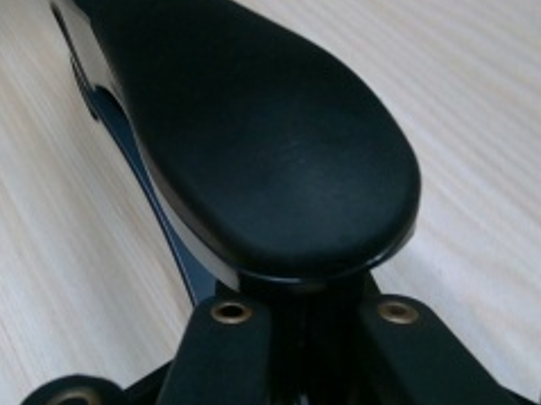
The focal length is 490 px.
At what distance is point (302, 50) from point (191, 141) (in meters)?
0.04

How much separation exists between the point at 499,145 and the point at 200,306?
0.20 meters

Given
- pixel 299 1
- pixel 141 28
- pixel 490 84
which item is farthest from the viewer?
pixel 299 1

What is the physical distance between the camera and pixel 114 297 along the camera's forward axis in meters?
0.21

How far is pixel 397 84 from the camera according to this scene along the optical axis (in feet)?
0.83

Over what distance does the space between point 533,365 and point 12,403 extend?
0.667 feet

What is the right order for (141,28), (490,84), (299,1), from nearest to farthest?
(141,28) < (490,84) < (299,1)

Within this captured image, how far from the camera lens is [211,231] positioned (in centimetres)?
8.5

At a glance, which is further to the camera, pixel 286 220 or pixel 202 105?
pixel 202 105

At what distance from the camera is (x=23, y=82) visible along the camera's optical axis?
0.26 meters

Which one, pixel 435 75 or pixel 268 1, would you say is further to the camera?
pixel 268 1

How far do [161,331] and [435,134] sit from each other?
15.6cm

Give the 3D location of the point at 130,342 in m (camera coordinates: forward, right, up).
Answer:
(0.198, -0.058, -0.057)

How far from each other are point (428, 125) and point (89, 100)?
6.60 inches

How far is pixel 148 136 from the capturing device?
100mm

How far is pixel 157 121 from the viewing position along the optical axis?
103 mm

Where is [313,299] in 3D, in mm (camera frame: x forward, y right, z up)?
(82, 7, -16)

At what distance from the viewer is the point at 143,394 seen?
0.07 meters

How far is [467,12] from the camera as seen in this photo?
276 mm

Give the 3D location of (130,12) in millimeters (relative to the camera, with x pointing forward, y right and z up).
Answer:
(162, -47, 64)

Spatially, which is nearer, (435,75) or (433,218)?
(433,218)

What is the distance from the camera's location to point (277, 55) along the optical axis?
0.12 metres

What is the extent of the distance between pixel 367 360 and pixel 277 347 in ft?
0.05
